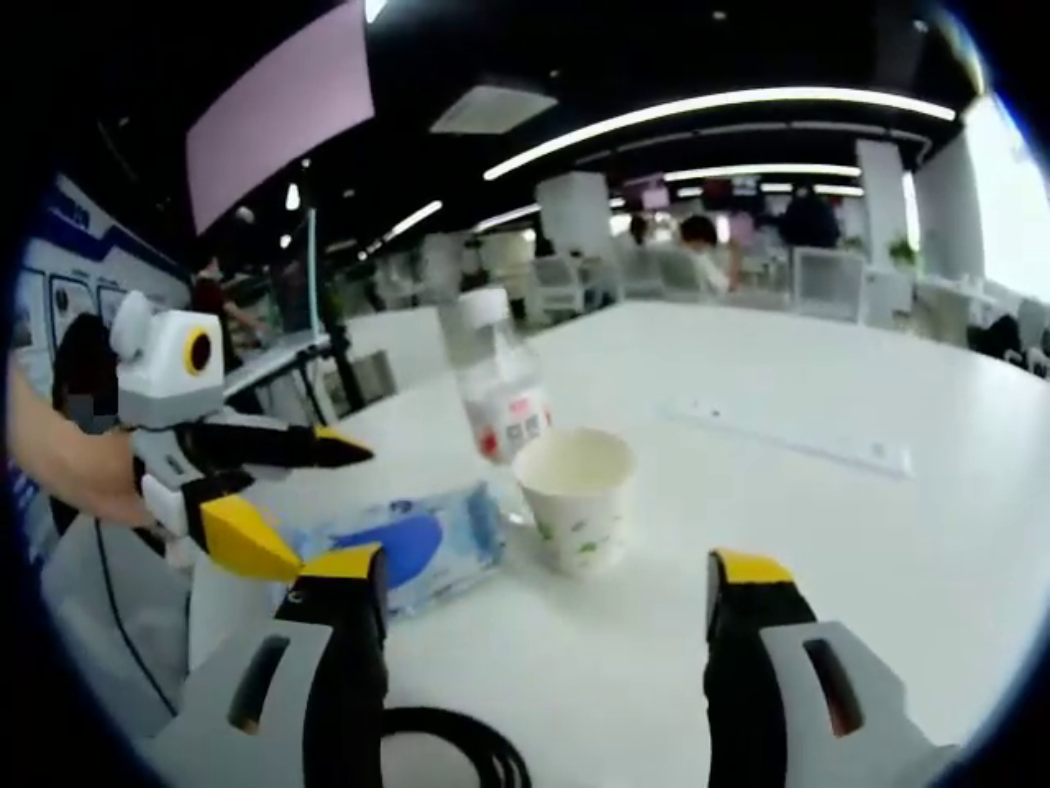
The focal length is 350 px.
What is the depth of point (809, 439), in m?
0.277
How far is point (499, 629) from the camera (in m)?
0.180
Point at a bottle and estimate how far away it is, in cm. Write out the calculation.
Position in the image: (497, 365)
Edge pixels: (460, 385), (537, 364)
Apparent span = √((537 - 460)² + (385 - 364)²) = 80 px
Real span ≈ 5.4 cm
Depth = focal length × real span / apparent span = 350 × 5.4 / 80 = 23.6 cm
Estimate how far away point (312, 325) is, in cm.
51.3
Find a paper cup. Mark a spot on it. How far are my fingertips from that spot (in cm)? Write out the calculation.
Where the fingertips would meet: at (571, 542), depth ≈ 12.8 cm
Paper cup: at (575, 475), depth ≈ 20.2 cm
Forward = object depth - fingertip depth = 20.2 - 12.8 = 7.4 cm
Right of the fingertips ≈ 0.8 cm
Down from the fingertips ≈ -1.2 cm
Straight-line distance = √(forward² + right² + down²) = √(7.4² + 0.8² + (-1.2)²) = 7.5 cm
